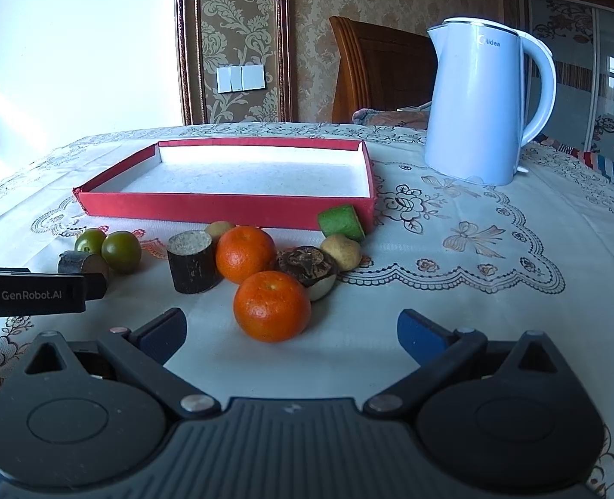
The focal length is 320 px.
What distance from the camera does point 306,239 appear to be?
0.894 feet

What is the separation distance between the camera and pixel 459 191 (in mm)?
362

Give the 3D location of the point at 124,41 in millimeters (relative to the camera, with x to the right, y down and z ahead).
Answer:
(-573, -651, 732)

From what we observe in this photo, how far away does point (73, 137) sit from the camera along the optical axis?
31.47 inches

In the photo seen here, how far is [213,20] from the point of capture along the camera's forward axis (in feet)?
2.671

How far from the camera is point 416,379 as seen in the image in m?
0.066

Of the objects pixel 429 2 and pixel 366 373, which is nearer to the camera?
pixel 366 373

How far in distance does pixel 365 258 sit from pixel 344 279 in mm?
32

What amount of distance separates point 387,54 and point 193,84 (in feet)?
2.877

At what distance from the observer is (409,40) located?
130.1 cm

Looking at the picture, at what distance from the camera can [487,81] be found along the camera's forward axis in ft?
1.097

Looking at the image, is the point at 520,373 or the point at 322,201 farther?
the point at 322,201

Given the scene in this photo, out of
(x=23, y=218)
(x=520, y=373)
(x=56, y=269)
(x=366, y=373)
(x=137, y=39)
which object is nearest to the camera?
(x=520, y=373)

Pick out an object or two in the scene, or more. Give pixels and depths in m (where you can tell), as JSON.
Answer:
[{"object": "red tray", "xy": [224, 208], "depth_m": 0.277}, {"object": "white kettle", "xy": [482, 106], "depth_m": 0.354}, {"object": "brown dried fruit", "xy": [308, 267], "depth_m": 0.205}, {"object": "small yellow fruit", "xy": [220, 228]}]

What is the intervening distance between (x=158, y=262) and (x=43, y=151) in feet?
3.137

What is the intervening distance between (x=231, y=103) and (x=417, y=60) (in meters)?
0.999

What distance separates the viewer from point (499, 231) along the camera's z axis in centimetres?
28.0

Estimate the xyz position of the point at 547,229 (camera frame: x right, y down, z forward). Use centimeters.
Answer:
(27.2, -1.8, 28.6)
